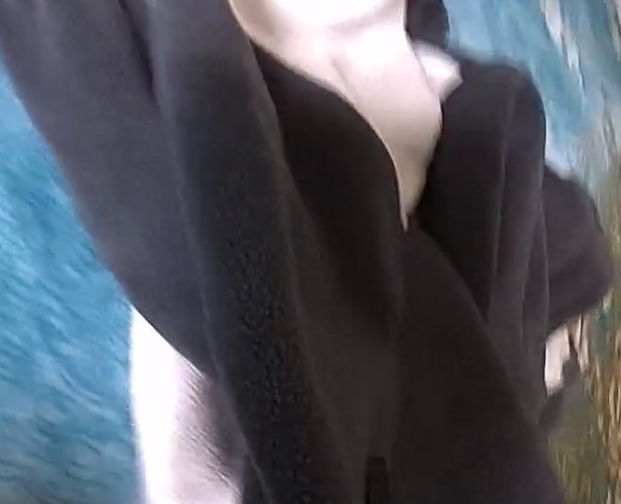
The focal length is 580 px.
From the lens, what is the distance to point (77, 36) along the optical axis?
0.15 metres

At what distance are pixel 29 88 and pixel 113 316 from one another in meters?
0.08

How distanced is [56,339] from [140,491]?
2.26 inches

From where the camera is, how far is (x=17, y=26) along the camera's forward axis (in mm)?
147

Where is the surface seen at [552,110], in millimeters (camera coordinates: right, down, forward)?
(262, -161, 579)

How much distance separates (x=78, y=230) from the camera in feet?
0.55

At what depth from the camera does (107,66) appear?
15.0 cm

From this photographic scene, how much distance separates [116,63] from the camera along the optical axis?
0.495ft

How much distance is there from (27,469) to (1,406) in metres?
0.02

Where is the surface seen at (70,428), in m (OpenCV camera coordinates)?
(-0.073, 0.051, 0.156)

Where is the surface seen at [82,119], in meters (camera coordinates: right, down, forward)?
(-0.063, -0.038, 0.149)

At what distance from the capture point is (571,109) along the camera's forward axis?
2.132 feet

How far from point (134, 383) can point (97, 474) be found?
0.105 ft

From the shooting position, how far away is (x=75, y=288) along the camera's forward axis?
0.544ft

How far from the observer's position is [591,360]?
0.62 meters

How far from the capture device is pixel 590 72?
2.569ft
